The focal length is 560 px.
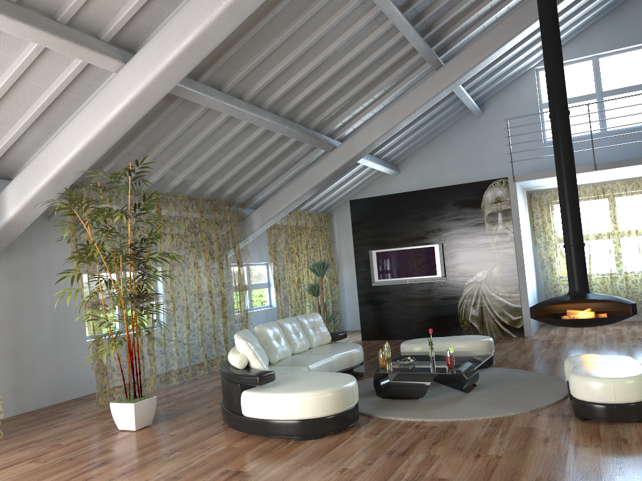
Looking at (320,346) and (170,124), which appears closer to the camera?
(170,124)

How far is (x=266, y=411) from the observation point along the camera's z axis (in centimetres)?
444

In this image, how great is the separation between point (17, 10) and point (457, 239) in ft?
23.8

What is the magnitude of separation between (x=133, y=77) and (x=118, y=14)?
1.68 feet

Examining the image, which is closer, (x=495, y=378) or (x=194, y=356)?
(x=495, y=378)

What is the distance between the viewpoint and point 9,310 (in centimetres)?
629

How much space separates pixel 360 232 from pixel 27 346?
5.77 meters

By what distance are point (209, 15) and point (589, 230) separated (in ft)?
43.2

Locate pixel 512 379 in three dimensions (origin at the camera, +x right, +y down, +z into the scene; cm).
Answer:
(200, 146, 581)

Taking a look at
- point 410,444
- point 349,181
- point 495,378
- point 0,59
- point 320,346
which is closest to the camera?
point 410,444

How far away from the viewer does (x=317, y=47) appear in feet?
21.4

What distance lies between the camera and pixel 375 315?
397 inches

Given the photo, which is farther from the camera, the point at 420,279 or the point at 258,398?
the point at 420,279

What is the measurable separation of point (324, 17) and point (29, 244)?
4.32 m

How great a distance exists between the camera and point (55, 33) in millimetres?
4203

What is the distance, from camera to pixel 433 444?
13.1 feet

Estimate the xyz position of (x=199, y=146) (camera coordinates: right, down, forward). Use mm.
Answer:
(-1577, -1212, 7191)

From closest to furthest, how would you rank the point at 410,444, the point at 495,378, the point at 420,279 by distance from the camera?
1. the point at 410,444
2. the point at 495,378
3. the point at 420,279

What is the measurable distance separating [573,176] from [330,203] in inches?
230

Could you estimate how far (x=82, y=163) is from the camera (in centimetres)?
524

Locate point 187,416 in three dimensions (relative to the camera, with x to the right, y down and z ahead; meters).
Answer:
(-1.32, 1.74, 5.49)

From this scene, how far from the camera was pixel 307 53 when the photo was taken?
653cm

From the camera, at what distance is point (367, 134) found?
27.8 ft
